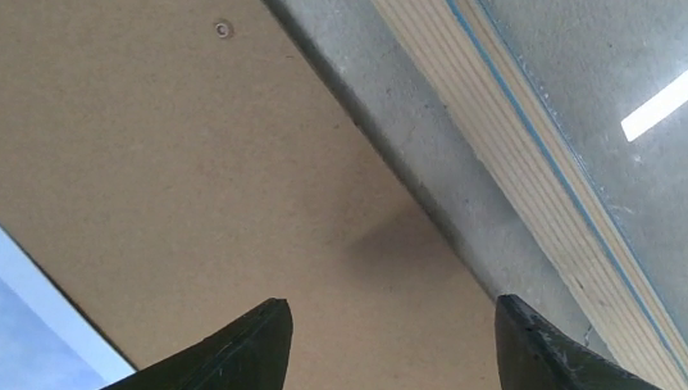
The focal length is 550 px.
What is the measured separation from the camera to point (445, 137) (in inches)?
6.16

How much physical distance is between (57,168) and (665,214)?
18.8 cm

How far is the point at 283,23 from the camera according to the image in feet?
0.50

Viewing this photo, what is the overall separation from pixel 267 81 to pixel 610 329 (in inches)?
5.26

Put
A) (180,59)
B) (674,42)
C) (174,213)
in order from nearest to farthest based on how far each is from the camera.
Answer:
(674,42) < (180,59) < (174,213)

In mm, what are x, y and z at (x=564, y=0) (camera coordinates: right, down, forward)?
(56, -49, 134)

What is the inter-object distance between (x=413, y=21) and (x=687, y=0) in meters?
0.07

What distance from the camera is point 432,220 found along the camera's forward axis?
6.62 inches

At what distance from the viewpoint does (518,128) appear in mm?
150

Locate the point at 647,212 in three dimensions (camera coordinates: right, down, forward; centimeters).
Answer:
(9.0, 0.5, 15.3)

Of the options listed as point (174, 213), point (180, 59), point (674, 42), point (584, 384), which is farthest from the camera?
point (174, 213)

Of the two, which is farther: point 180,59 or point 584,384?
point 180,59

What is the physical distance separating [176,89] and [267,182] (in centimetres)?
3.7

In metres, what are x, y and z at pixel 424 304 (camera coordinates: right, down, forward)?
(0.027, 0.037, 0.181)

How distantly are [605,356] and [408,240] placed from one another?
3.19 inches

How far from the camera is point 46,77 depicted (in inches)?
6.81

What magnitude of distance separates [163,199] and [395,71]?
8.5cm

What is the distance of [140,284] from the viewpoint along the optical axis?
200mm

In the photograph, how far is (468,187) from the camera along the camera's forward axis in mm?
161

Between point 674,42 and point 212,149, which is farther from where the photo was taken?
point 212,149

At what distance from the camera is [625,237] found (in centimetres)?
15.8

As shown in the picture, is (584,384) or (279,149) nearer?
(584,384)

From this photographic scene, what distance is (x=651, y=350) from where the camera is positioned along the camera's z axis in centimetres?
17.2
